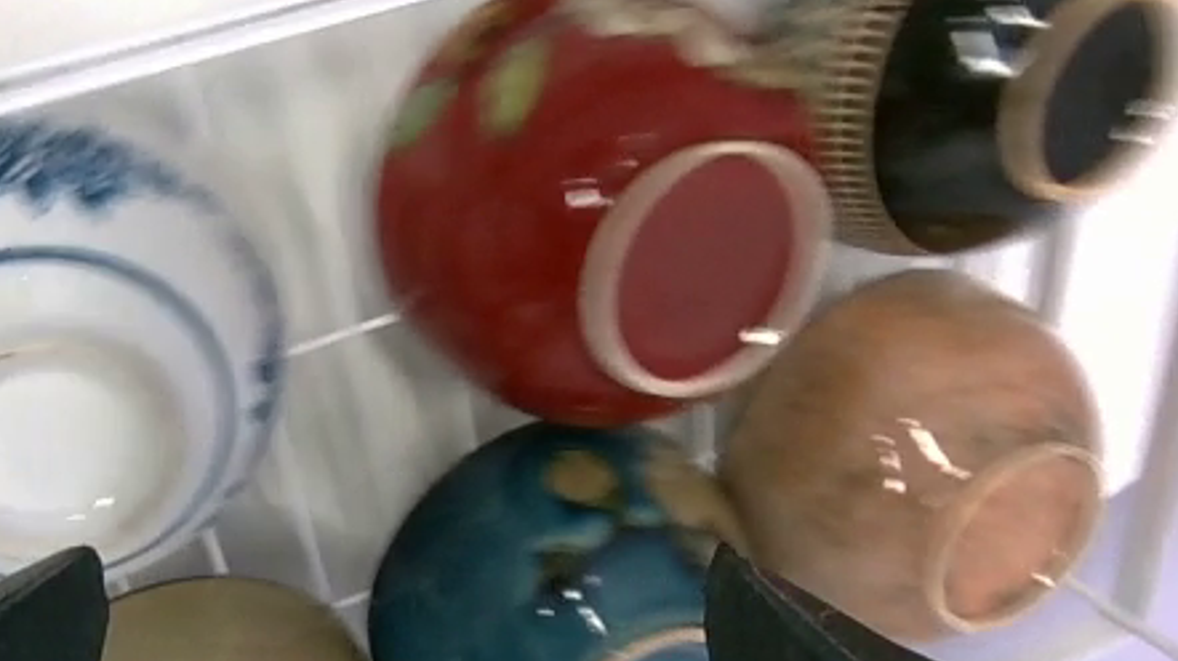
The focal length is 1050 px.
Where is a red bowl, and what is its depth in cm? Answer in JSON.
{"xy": [603, 209], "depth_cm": 21.3}
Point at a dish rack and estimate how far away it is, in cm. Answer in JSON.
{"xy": [283, 89], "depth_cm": 28.5}
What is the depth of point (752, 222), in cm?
22.6
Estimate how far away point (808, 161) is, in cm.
22.8
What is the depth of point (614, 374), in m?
0.23
